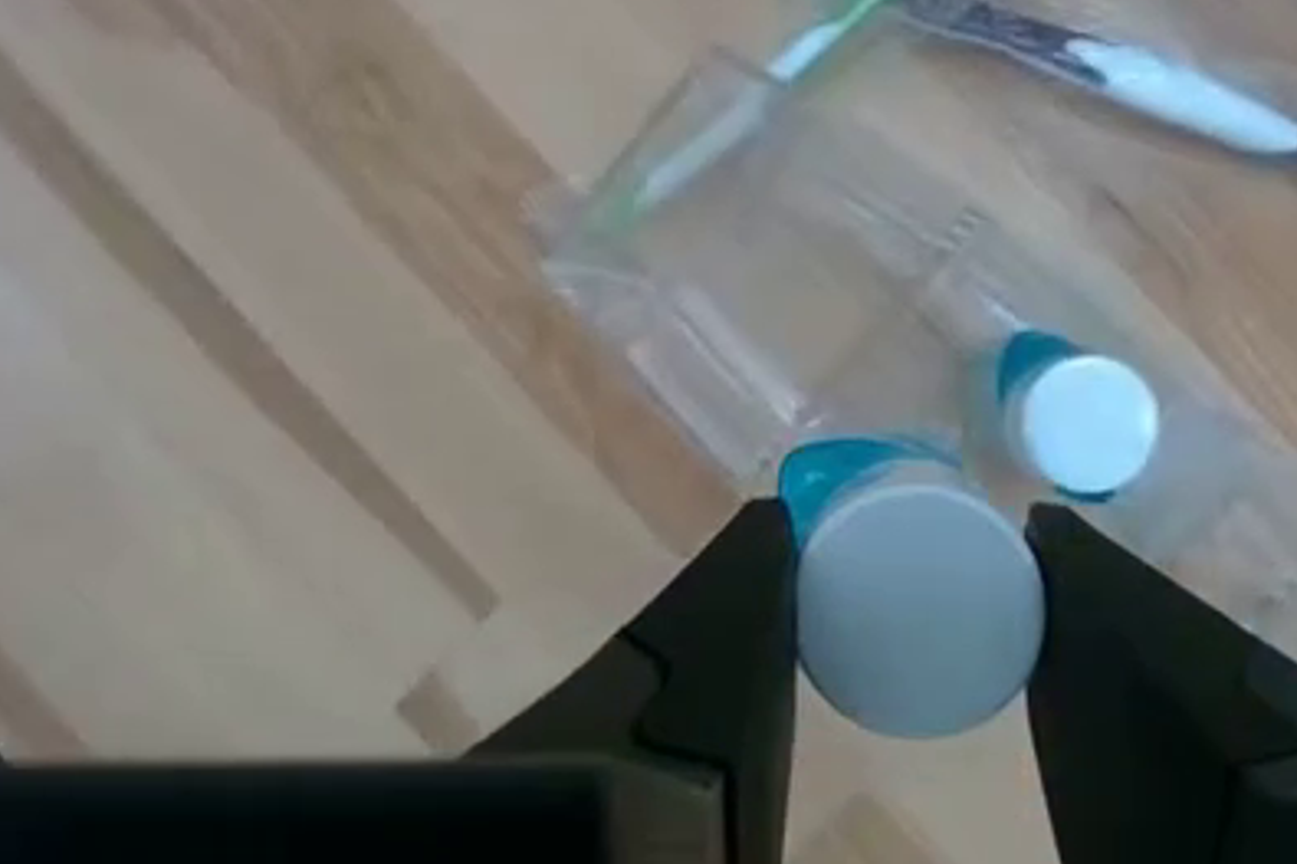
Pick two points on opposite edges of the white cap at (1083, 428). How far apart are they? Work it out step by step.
Real span ≈ 2.4 cm
Edges: (1083, 356), (1083, 494)
Span in pixels = 494 - 356 = 138 px
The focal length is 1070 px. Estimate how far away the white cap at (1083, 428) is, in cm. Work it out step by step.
Depth = focal length * real span / span in pixels = 1070 * 2.4 / 138 = 18.6 cm
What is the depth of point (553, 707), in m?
0.066
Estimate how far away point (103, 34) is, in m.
0.290
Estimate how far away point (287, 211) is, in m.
0.286
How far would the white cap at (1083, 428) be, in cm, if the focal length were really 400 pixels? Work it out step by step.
Depth = focal length * real span / span in pixels = 400 * 2.4 / 138 = 7.0 cm
